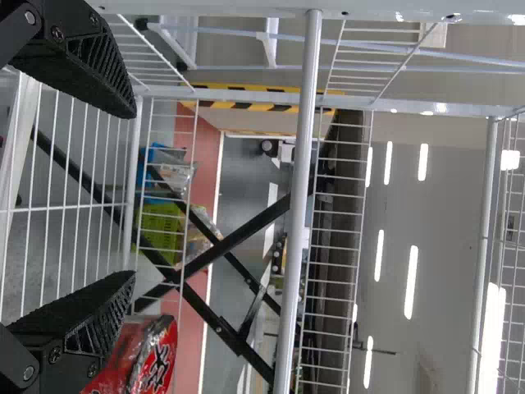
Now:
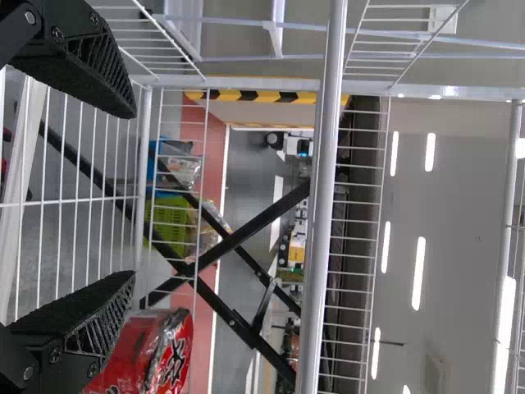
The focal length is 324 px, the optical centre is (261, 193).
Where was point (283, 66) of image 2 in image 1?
[276, 76]
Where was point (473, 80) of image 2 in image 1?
[461, 93]
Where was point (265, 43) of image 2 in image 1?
[259, 53]
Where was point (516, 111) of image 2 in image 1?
[492, 127]
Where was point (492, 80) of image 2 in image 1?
[479, 93]
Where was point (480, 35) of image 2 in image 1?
[467, 50]
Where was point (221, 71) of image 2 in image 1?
[215, 79]
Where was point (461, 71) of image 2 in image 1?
[450, 85]
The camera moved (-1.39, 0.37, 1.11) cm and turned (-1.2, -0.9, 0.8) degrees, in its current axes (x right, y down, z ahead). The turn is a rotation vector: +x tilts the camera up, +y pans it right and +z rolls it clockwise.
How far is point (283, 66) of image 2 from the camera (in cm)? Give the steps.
Match in image 1: (276, 76)
Lens distortion: small
With the camera's turn undone = (276, 76) rotated by (1.2, 0.9, -0.8) degrees = (280, 68)
Shift in x = 280 - 283 = -3 px, too small to triangulate
Depth by eye ≈ 149.5 cm
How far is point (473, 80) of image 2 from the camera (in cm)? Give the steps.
Match in image 1: (461, 93)
Lens distortion: small
With the camera's turn undone = (461, 93) rotated by (1.2, 0.9, -0.8) degrees = (468, 82)
Shift in x = 468 - 473 = -5 px, too small to triangulate
Depth by eye ≈ 135.8 cm
